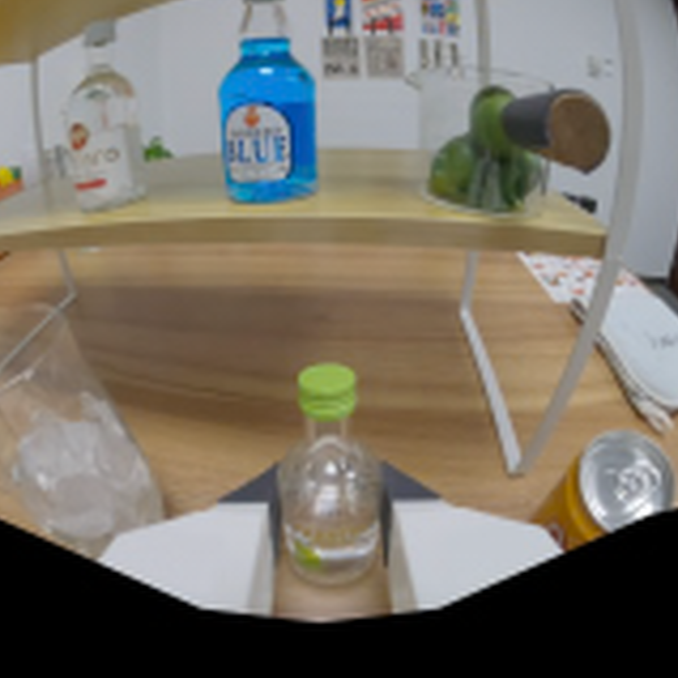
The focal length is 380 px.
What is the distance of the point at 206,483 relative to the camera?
20.8 cm

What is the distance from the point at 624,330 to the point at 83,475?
1.416 ft

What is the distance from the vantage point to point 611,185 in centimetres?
167.9

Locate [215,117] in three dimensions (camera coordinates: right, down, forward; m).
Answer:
(-0.653, -1.159, 1.641)

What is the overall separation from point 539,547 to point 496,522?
0.016 metres

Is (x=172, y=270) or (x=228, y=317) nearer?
(x=228, y=317)

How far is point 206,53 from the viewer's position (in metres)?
1.427

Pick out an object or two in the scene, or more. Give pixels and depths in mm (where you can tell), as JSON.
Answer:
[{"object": "white-framed shelf", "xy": [270, 215], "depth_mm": 124}, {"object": "dark bottle", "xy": [556, 130], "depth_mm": 64}, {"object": "clear glass", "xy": [44, 428]}, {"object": "blue bottle", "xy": [270, 95], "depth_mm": 111}, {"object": "jar", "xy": [492, 138], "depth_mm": 106}, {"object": "yellow can", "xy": [607, 488]}]

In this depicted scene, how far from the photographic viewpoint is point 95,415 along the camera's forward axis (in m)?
0.114

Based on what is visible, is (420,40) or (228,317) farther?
(420,40)

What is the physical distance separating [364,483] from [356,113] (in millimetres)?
1903

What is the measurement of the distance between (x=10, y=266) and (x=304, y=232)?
715 millimetres

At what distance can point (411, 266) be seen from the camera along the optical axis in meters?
0.461

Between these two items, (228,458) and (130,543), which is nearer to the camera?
(130,543)

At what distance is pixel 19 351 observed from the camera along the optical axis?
4.65 inches

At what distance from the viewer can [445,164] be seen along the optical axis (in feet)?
0.402

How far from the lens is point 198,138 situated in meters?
1.710

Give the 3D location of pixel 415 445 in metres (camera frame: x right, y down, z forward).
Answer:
(0.051, 0.071, 0.236)
